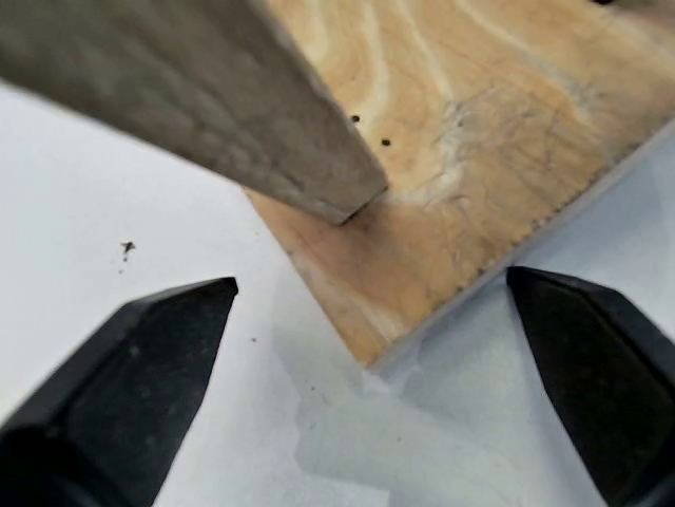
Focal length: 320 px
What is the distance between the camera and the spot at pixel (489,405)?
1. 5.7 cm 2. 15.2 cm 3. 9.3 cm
3
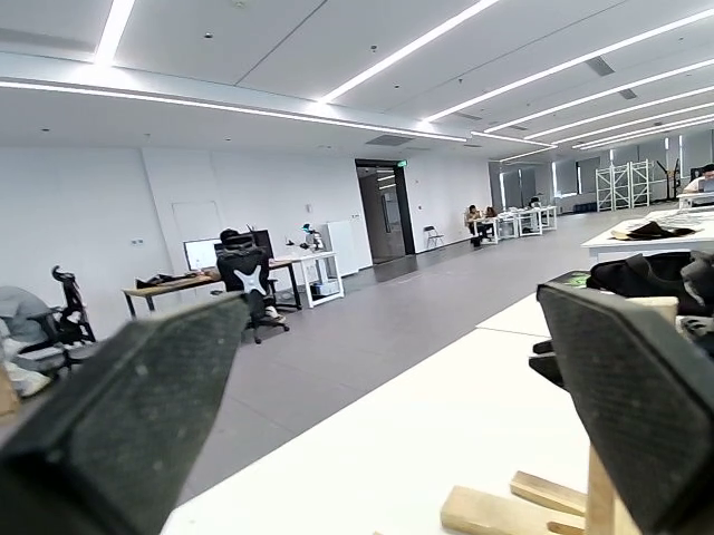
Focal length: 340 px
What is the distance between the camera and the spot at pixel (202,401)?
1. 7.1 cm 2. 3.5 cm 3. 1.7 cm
1
